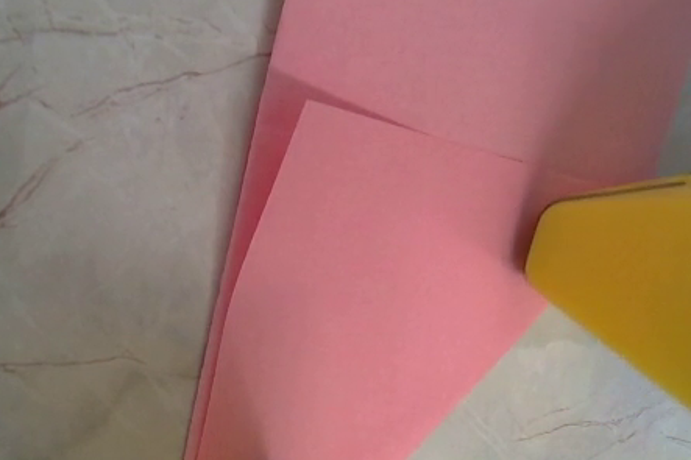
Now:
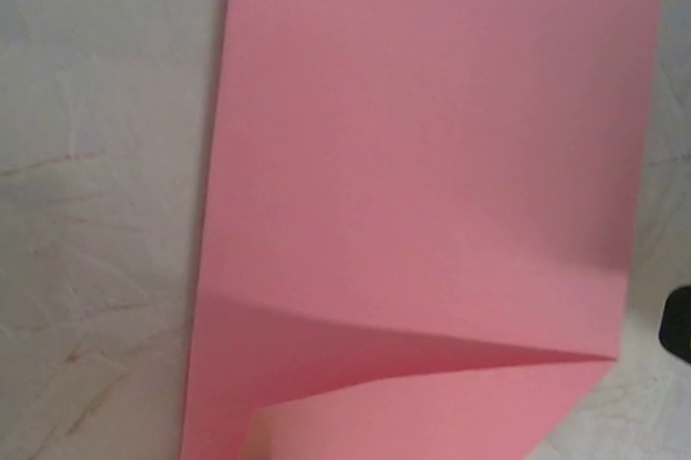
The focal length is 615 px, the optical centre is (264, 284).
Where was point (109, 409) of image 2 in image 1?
[55, 195]
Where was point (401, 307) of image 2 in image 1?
[459, 101]
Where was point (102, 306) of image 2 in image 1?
[42, 24]
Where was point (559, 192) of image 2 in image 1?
out of view
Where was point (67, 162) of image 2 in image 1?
out of view
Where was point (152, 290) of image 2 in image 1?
[123, 12]
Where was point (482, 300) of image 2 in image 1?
[550, 108]
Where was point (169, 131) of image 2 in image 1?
out of view
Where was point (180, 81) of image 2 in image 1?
out of view
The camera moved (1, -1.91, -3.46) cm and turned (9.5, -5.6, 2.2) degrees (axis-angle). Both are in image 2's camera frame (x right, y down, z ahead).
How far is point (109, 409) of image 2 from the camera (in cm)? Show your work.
In image 1: (55, 195)
Lens distortion: small
With the camera's turn undone = (55, 195) rotated by (-9.5, 5.6, -2.2) degrees = (121, 305)
Shift in y = 305 - 409 = -104 px
Pixels from centre = 305 - 284 = 21 px
Depth = (focal length * move down - pixels from centre * move ahead) / shift = (615 * (-1.91) - 21 * (-3.46)) / (-104) = (-1174.65 - (-72.66)) / (-104) = -1101.99 / (-104) = 10.6 cm
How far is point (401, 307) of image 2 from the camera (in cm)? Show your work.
In image 1: (459, 101)
Lens distortion: small
With the camera's turn undone = (459, 101) rotated by (-9.5, 5.6, -2.2) degrees = (514, 195)
Shift in x = 514 - 401 = 113 px
Pixels from centre = 514 - 264 = 250 px
Depth = (focal length * move right - pixels from centre * move ahead) / shift = (615 * 1 - 250 * (-3.46)) / 113 = (615 - (-865)) / 113 = 1480 / 113 = 13.1 cm
